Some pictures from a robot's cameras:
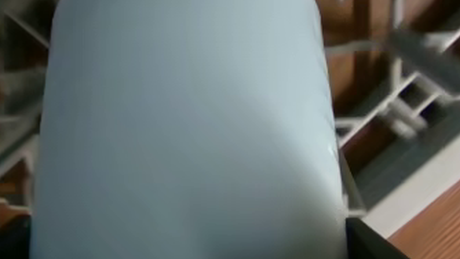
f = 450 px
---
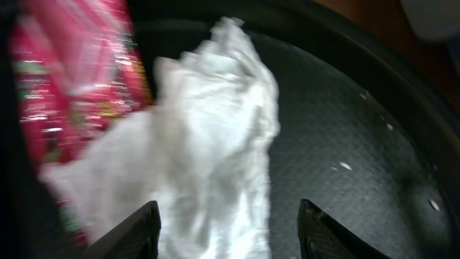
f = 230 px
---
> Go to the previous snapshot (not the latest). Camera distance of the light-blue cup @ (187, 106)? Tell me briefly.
I'd say 0.080m.
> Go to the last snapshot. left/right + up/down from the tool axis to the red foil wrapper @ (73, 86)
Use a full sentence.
Move 0.068m left and 0.045m up to align with the red foil wrapper @ (73, 86).
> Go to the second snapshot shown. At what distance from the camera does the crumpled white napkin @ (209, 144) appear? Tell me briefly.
About 0.116m.
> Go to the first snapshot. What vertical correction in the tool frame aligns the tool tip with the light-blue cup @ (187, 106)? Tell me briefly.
That's 0.033m up, gripper frame.
